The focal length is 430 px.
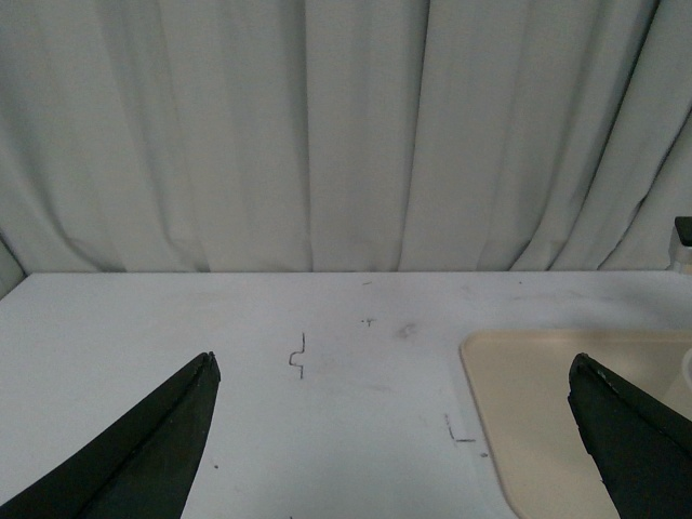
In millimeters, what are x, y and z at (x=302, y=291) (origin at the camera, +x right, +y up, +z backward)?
(-57, -34, -572)

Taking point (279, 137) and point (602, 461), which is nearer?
point (602, 461)

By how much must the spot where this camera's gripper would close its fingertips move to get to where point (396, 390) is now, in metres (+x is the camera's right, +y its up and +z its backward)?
(0.041, -0.101, -0.322)

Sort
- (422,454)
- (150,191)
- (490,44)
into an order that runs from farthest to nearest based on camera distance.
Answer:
(150,191)
(490,44)
(422,454)

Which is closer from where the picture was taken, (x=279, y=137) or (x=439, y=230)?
(x=279, y=137)

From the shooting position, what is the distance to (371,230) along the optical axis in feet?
1.848

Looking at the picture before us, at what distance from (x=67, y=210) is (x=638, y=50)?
2.250 feet

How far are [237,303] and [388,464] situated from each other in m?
0.285

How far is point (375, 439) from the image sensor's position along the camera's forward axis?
37.5 centimetres

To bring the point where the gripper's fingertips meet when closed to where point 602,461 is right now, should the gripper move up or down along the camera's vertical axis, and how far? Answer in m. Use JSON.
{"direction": "down", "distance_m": 0.019}

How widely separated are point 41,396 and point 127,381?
0.078 meters

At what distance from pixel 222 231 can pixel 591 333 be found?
1.518 ft

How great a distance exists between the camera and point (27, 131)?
1.576 ft

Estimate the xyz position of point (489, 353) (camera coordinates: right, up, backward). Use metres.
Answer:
(0.156, -0.095, -0.469)

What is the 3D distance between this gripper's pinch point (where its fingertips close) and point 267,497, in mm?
284

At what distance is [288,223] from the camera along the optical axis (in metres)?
0.554

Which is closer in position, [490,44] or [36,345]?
[490,44]

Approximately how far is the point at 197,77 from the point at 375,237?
28.0cm

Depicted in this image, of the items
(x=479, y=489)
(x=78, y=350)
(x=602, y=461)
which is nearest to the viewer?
(x=602, y=461)

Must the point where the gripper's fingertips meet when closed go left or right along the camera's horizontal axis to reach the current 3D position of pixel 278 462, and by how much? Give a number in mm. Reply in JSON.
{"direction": "left", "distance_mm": 64}

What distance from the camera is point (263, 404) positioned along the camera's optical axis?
409 millimetres

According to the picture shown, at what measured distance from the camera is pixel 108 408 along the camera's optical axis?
1.328 feet

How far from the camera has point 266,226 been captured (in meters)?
0.557

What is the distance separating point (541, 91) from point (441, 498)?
16.49 inches

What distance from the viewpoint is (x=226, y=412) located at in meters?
0.401

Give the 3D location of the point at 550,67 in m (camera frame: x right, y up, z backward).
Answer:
(0.218, 0.210, -0.453)

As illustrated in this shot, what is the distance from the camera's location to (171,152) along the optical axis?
49.9cm
